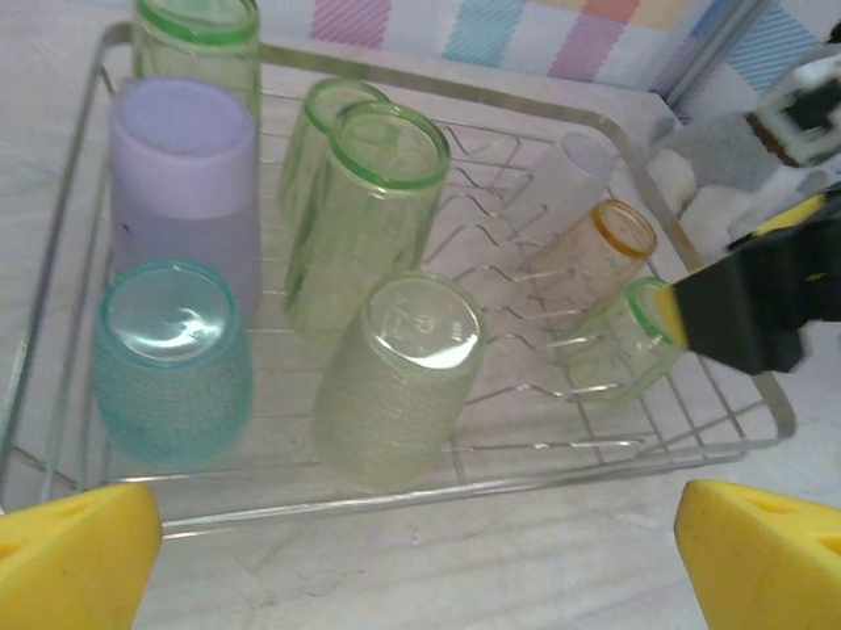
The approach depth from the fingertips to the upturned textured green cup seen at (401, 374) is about 12cm.
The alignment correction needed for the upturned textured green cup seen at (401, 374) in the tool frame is 1cm left and 4cm down.
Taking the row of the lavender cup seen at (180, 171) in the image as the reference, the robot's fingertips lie below it.
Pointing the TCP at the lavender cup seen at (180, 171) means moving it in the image up.
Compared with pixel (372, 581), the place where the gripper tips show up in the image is higher.
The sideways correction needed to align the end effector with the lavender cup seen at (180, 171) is 10cm left.
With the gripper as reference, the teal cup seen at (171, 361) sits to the left.
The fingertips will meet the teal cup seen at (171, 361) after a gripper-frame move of 9cm left, 3cm down and 10cm forward.
